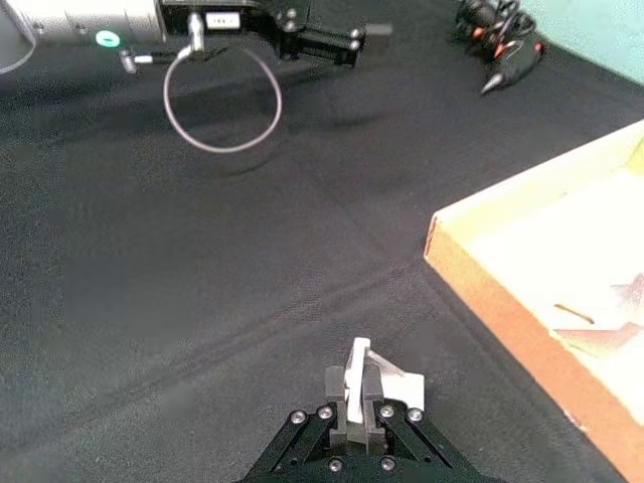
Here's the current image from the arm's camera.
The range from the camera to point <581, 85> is 39.8cm.
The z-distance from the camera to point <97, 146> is 33.9cm.
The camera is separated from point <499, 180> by 30.8cm.
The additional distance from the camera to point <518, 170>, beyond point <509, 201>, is 5.9cm.
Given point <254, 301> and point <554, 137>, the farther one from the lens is point <554, 137>.
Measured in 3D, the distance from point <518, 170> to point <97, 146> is 35.3cm.
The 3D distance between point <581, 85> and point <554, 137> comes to 10.6cm.
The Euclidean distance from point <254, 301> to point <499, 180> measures 21.0cm.
